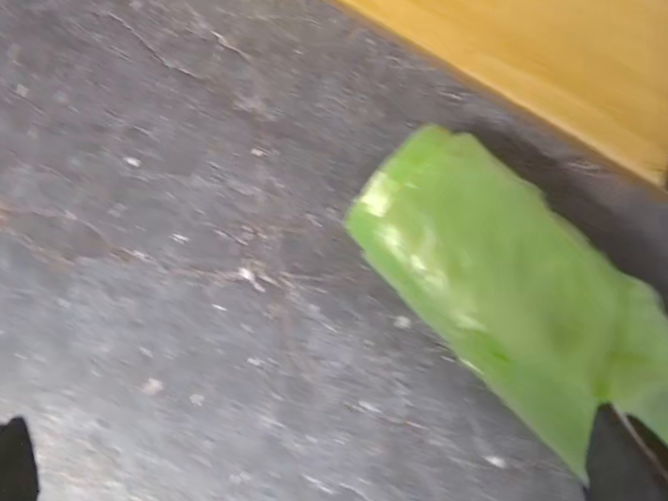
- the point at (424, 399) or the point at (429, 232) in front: the point at (429, 232)
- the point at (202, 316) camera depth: 264 mm
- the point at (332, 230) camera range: 262 mm
